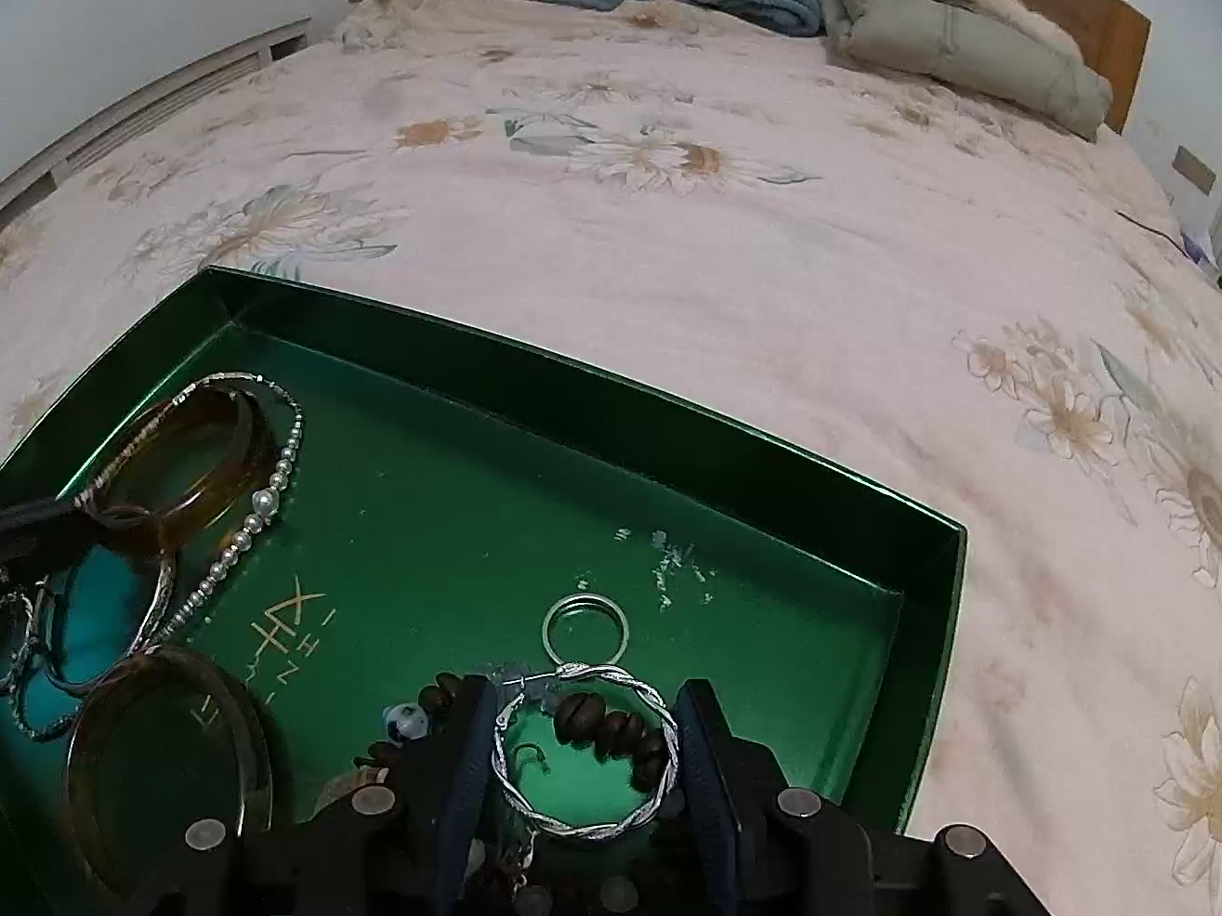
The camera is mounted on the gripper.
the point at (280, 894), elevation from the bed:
0.053 m.
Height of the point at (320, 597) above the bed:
0.000 m.
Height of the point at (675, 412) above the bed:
0.026 m.
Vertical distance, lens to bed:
0.126 m.
